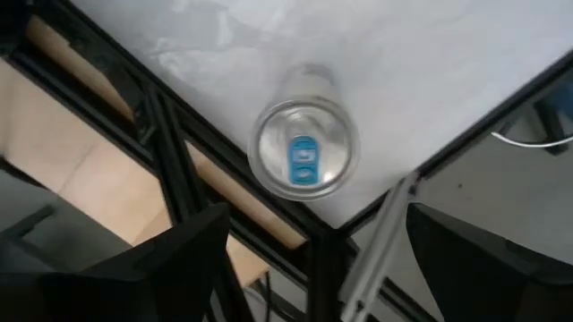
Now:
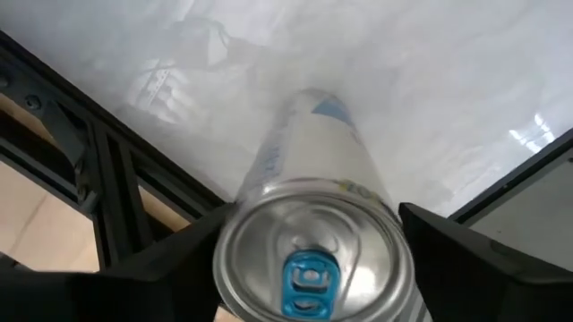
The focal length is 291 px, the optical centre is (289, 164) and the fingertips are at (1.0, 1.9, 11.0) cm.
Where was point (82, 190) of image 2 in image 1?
[143, 126]
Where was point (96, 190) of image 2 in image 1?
[154, 125]
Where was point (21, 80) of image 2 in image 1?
[93, 45]
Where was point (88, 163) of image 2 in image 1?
[146, 108]
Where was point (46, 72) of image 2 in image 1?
[111, 41]
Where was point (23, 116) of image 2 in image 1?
[85, 75]
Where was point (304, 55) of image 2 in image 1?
[301, 40]
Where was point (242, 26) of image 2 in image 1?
[250, 15]
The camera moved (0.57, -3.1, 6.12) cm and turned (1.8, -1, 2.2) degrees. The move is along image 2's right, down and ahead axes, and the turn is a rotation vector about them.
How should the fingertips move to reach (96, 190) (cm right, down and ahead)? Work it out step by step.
Same point in image 1: (154, 125)
Lens distortion: small
With the camera's turn undone = (154, 125) rotated by (-1.8, 1, -2.2) degrees = (159, 140)
Shift in x = 159 - 96 = 63 px
Pixels from centre = 159 - 289 = -130 px
Depth = (focal length * move right - pixels from centre * move ahead) / shift = (291 * 0.57 - (-130) * 6.12) / 63 = (165.87 - (-795.6)) / 63 = 961.47 / 63 = 15.3 cm
Right of the camera ~ -10.3 cm
Down from the camera ~ 1.4 cm
Offset = (right, down, depth) - fingertips = (-10.3, 1.4, 15.3) - (1.0, 1.9, 11.0) = (-11.3, -0.5, 4.3) cm
Between the fingers? no
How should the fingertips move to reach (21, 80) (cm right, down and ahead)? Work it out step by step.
Same point in image 1: (93, 45)
Lens distortion: small
With the camera's turn undone = (93, 45) rotated by (-1.8, 1, -2.2) degrees = (98, 64)
Shift in x = 98 - 21 = 77 px
Pixels from centre = 98 - 289 = -191 px
Depth = (focal length * move right - pixels from centre * move ahead) / shift = (291 * 0.57 - (-191) * 6.12) / 77 = (165.87 - (-1168.92)) / 77 = 1334.79 / 77 = 17.3 cm
Right of the camera ~ -16.1 cm
Down from the camera ~ -5.1 cm
Offset = (right, down, depth) - fingertips = (-16.1, -5.1, 17.3) - (1.0, 1.9, 11.0) = (-17.1, -7.0, 6.3) cm
Between the fingers? no
